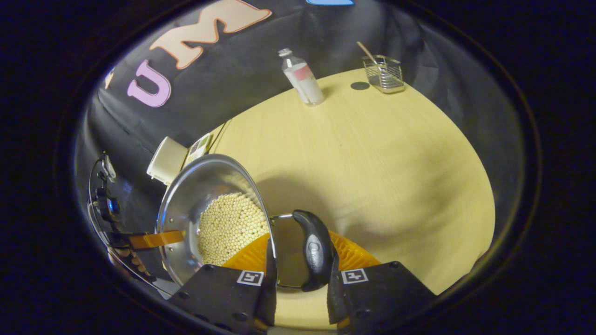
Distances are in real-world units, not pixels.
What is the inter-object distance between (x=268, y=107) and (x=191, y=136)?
468 millimetres

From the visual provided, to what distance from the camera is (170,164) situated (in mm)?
515

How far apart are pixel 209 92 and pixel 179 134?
1.084 ft

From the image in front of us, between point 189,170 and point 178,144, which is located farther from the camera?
point 178,144

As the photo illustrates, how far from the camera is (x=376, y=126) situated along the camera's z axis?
261 millimetres

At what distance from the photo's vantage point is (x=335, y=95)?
0.368 m

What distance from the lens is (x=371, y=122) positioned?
0.271 meters

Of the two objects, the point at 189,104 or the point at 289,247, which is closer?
the point at 289,247

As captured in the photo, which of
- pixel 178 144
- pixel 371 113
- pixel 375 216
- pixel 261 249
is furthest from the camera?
pixel 178 144

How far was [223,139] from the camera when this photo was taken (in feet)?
1.668

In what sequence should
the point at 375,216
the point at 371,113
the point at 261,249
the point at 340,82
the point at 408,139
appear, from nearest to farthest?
the point at 261,249 → the point at 375,216 → the point at 408,139 → the point at 371,113 → the point at 340,82

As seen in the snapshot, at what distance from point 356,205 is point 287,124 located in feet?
0.945

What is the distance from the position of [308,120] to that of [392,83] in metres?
0.252

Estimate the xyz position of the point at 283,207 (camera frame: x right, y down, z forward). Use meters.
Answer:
(-0.027, 0.074, 0.261)

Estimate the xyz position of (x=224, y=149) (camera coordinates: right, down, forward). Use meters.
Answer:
(-0.255, -0.087, 0.467)

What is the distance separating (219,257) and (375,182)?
0.935ft

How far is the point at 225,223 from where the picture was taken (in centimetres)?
20.5

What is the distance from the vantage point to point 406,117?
0.779 ft

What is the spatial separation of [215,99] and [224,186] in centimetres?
48.0

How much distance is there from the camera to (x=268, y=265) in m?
0.080

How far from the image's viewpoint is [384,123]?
256mm

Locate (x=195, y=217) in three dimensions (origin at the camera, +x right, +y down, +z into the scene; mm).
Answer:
(-200, 103, 226)

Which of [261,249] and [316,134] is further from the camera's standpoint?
[316,134]
